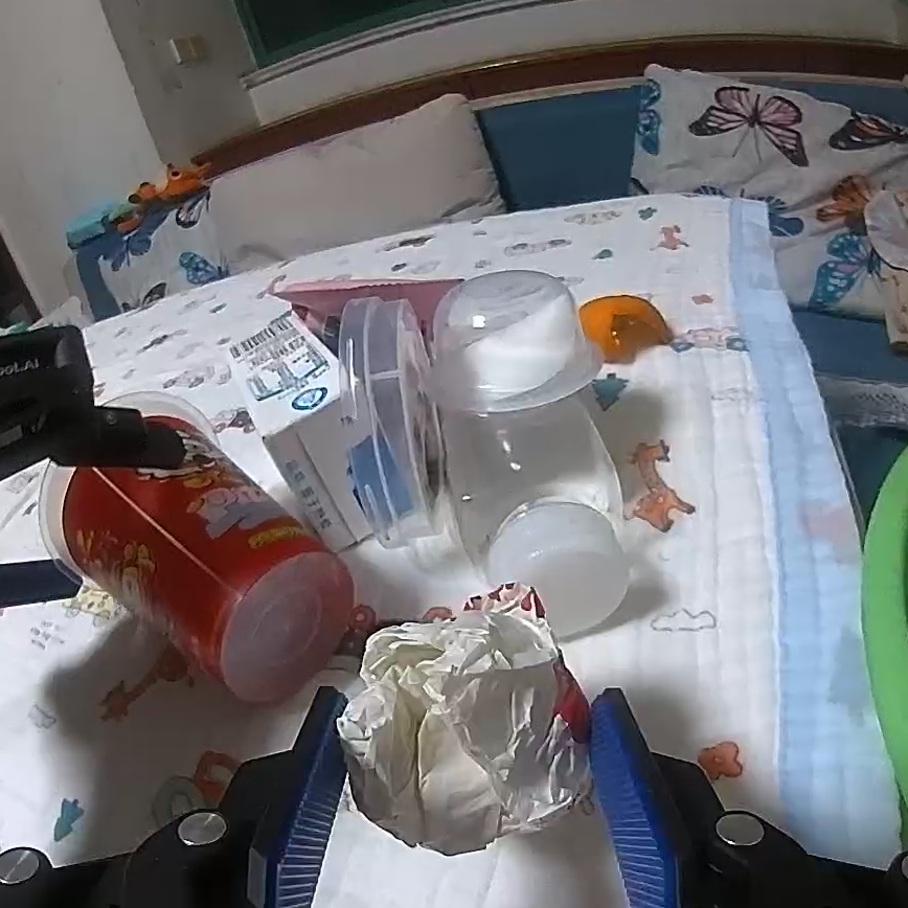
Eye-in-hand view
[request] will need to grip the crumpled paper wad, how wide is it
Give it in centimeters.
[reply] approximately 4.3 centimeters
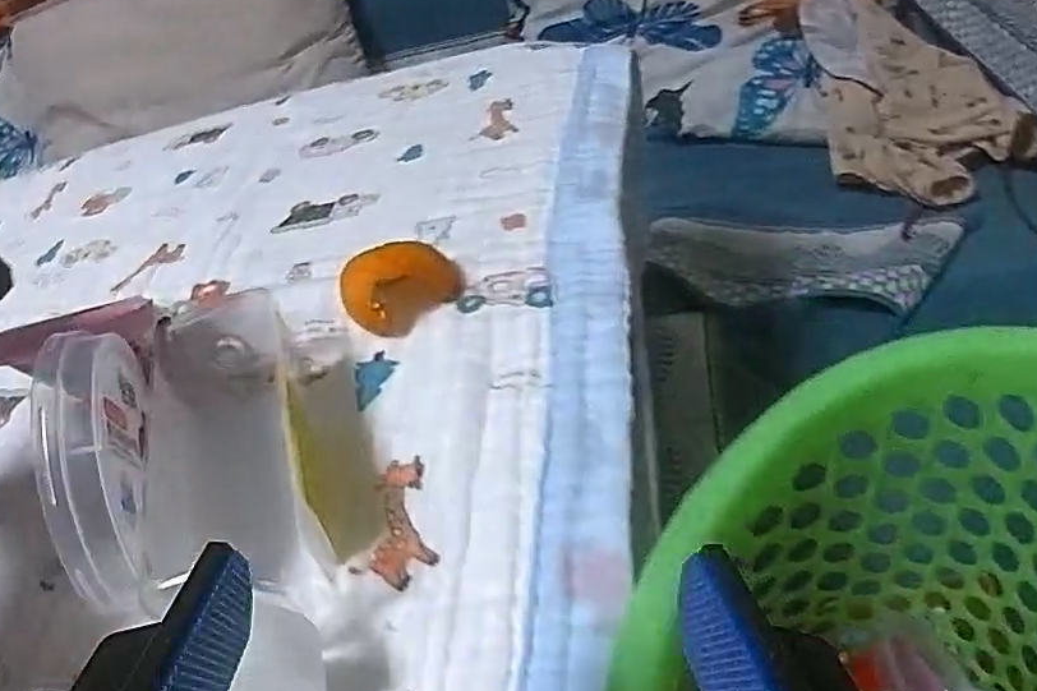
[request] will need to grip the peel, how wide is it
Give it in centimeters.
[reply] approximately 4.9 centimeters
